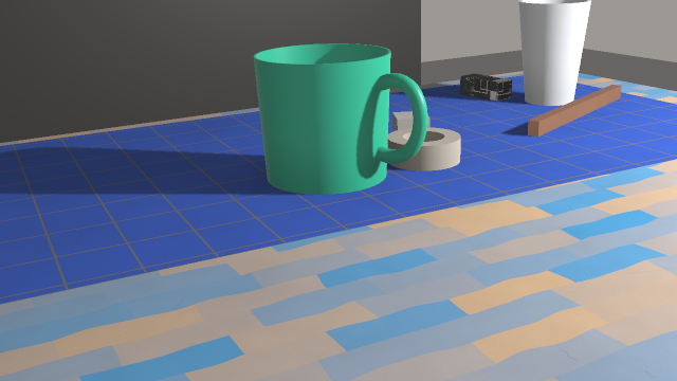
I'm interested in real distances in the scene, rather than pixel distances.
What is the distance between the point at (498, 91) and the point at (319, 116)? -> 334 mm
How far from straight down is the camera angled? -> 71 deg
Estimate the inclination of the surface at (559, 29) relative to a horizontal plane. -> 84 deg
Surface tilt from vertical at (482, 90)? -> 0 deg
